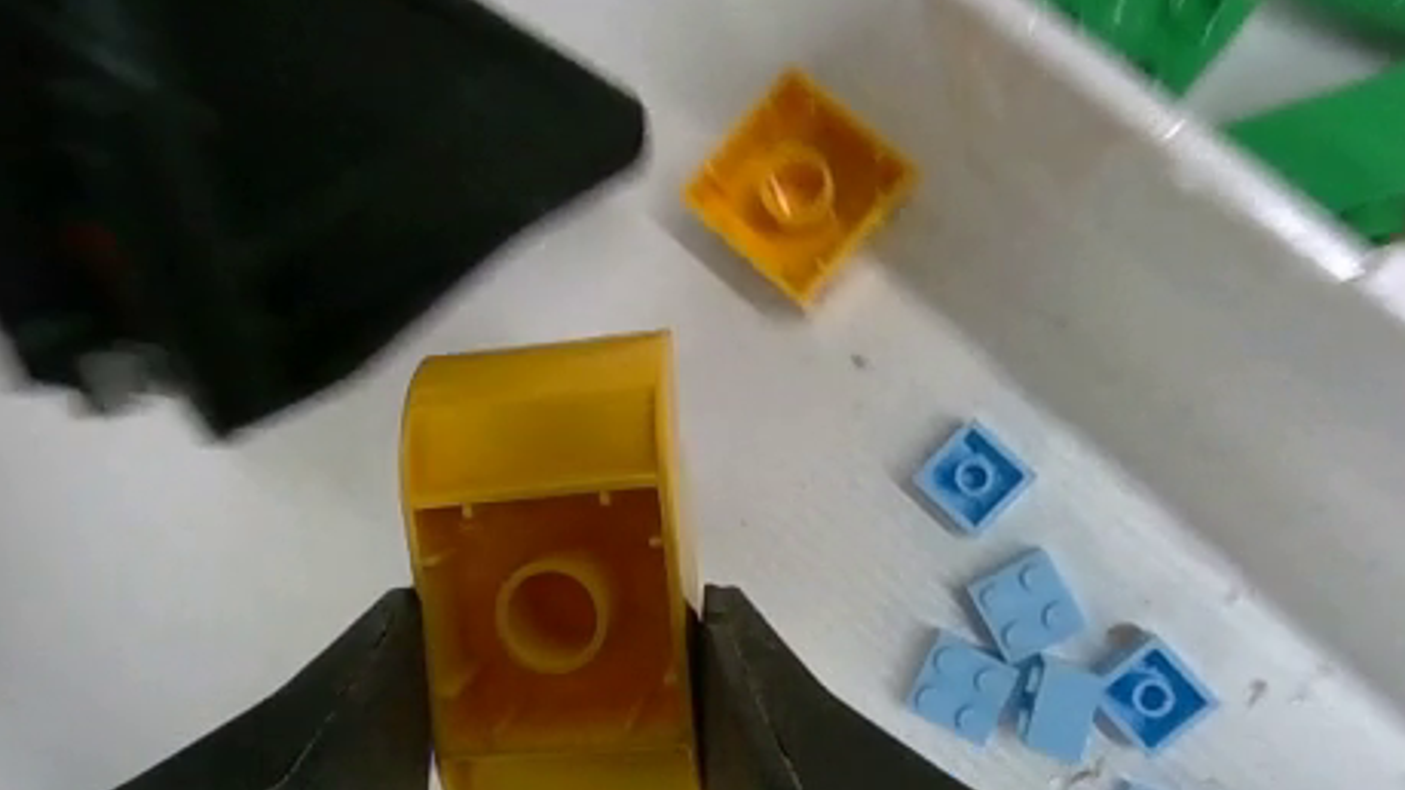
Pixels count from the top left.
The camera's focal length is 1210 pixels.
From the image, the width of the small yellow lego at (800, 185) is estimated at 31 mm.
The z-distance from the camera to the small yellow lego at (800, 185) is 218 mm.
